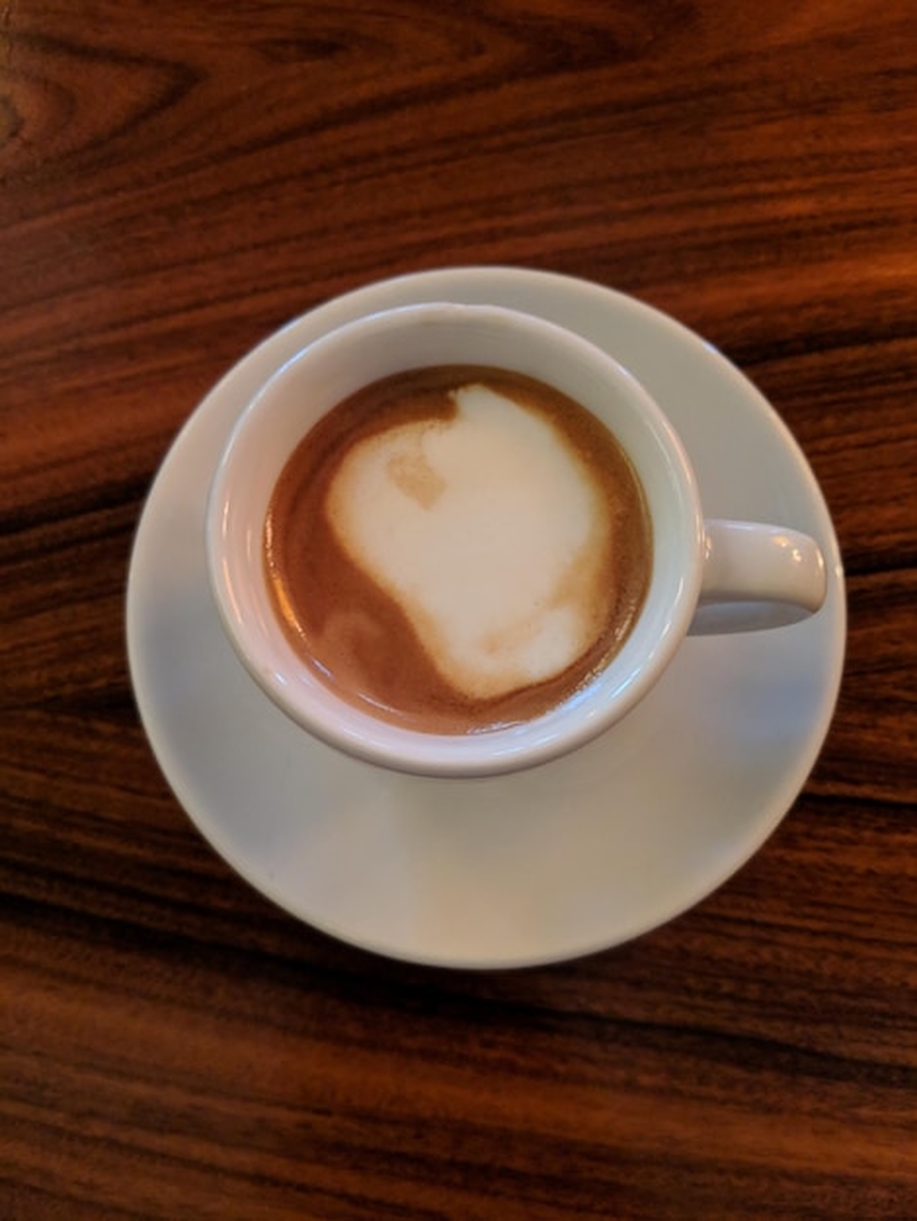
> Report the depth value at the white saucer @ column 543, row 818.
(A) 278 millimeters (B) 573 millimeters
A
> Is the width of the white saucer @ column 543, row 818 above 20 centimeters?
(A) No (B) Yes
A
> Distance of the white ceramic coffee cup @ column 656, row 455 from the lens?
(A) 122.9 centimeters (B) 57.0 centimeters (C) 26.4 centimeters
C
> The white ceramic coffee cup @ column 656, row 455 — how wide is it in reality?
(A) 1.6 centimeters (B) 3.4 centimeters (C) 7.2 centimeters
C
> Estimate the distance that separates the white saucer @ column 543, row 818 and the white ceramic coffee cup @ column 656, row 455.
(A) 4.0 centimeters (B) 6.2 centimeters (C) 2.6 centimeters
B
